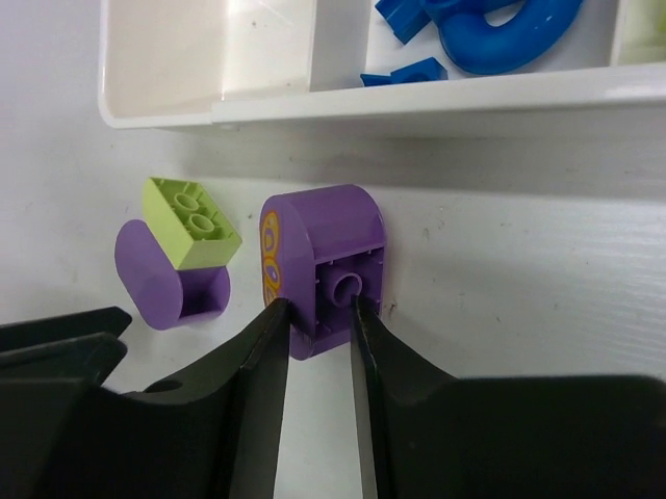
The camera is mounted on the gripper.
Q1. Would someone who claims the green block at (190, 229) lies left of the image centre be mistaken?
A: yes
B: no
A1. B

Q2. When the green block at (190, 229) is dragged toward the photo's centre, which side of it leads, right or left?
A: right
B: left
A2. A

Q3. Should a hand pushing the rounded purple lego at (170, 296) toward the gripper rest on its left side, camera's view?
A: yes
B: no
A3. A

